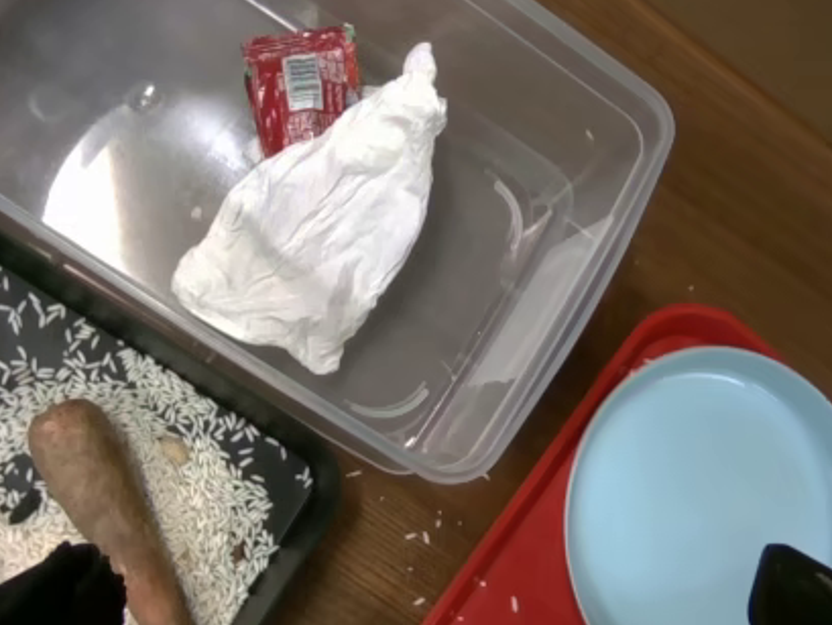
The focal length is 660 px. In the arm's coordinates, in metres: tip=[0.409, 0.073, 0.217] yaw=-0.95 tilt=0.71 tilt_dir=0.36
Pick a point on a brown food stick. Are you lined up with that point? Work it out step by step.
Brown food stick: at (110, 518)
Going straight down, the gripper lands at: (330, 521)
Gap right in the image: about -0.090 m
Gap up in the image: about 0.002 m
Image right, in the arm's axes = (cos(yaw), sin(yaw)) = (cos(-0.95), sin(-0.95)) = (0.582, -0.813)
Image up, in the arm's axes = (-sin(yaw), cos(yaw)) = (0.813, 0.582)
Move = gap right * image right + gap up * image up = -0.090 * (0.582, -0.813) + 0.002 * (0.813, 0.582) = (-0.051, 0.074) m
Target = tip + move = (0.409, 0.073) + (-0.051, 0.074) = (0.358, 0.147) m
Distance to move = sqrt((-0.051)^2 + 0.074^2) = 0.090 m
Lined up (within 0.02 m)? 0.090 >= 0.02, so no
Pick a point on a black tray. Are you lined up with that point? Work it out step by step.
Black tray: at (302, 485)
Going straight down, the gripper lands at: (330, 521)
Gap right in the image: about -0.013 m
Gap up in the image: about 0.016 m
Image right, in the arm's axes = (cos(yaw), sin(yaw)) = (cos(-0.95), sin(-0.95)) = (0.582, -0.813)
Image up, in the arm's axes = (-sin(yaw), cos(yaw)) = (0.813, 0.582)
Move = gap right * image right + gap up * image up = -0.013 * (0.582, -0.813) + 0.016 * (0.813, 0.582) = (0.005, 0.020) m
Target = tip + move = (0.409, 0.073) + (0.005, 0.020) = (0.414, 0.093) m
Distance to move = sqrt(0.005^2 + 0.020^2) = 0.021 m
Lined up (within 0.02 m)? 0.021 >= 0.02, so no
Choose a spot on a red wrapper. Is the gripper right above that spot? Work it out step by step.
Red wrapper: at (300, 84)
Going straight down, the gripper lands at: (330, 521)
Gap right in the image: about -0.025 m
Gap up in the image: about 0.204 m
Image right, in the arm's axes = (cos(yaw), sin(yaw)) = (cos(-0.95), sin(-0.95)) = (0.582, -0.813)
Image up, in the arm's axes = (-sin(yaw), cos(yaw)) = (0.813, 0.582)
Move = gap right * image right + gap up * image up = -0.025 * (0.582, -0.813) + 0.204 * (0.813, 0.582) = (0.151, 0.139) m
Target = tip + move = (0.409, 0.073) + (0.151, 0.139) = (0.560, 0.212) m
Distance to move = sqrt(0.151^2 + 0.139^2) = 0.205 m
Lined up (within 0.02 m)? 0.205 >= 0.02, so no
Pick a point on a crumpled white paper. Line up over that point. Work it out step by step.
Crumpled white paper: at (326, 210)
Going straight down, the gripper lands at: (330, 521)
Gap right in the image: about -0.010 m
Gap up in the image: about 0.137 m
Image right, in the arm's axes = (cos(yaw), sin(yaw)) = (cos(-0.95), sin(-0.95)) = (0.582, -0.813)
Image up, in the arm's axes = (-sin(yaw), cos(yaw)) = (0.813, 0.582)
Move = gap right * image right + gap up * image up = -0.010 * (0.582, -0.813) + 0.137 * (0.813, 0.582) = (0.106, 0.088) m
Target = tip + move = (0.409, 0.073) + (0.106, 0.088) = (0.515, 0.161) m
Distance to move = sqrt(0.106^2 + 0.088^2) = 0.138 m
Lined up already (within 0.02 m)? 0.138 >= 0.02, so no
